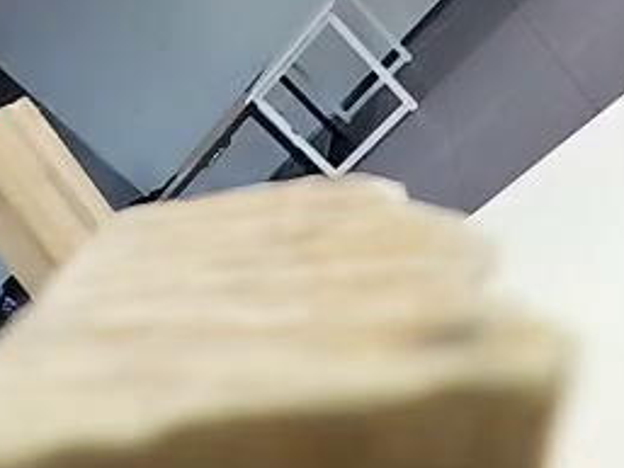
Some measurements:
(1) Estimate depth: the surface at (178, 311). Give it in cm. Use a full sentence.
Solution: The surface at (178, 311) appears at a camera distance of 5.7 cm.
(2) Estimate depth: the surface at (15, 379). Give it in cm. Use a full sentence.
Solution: The surface at (15, 379) appears at a camera distance of 5.0 cm.
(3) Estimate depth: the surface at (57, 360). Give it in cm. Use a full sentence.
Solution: The surface at (57, 360) appears at a camera distance of 5.2 cm.
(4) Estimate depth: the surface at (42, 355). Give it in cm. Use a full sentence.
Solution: The surface at (42, 355) appears at a camera distance of 5.3 cm.
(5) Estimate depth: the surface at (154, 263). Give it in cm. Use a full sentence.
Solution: The surface at (154, 263) appears at a camera distance of 7.0 cm.
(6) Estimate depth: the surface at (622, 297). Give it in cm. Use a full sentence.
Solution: The surface at (622, 297) appears at a camera distance of 32.7 cm.
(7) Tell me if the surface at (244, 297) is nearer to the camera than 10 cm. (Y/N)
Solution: Y
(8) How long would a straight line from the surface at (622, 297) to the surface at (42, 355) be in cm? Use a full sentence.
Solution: The actual distance between the surface at (622, 297) and the surface at (42, 355) is close to 31.6 cm.
